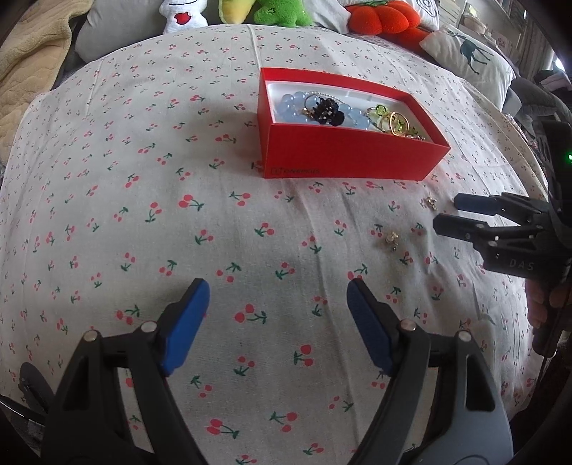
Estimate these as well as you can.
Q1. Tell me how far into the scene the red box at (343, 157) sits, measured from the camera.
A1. About 6.4 inches

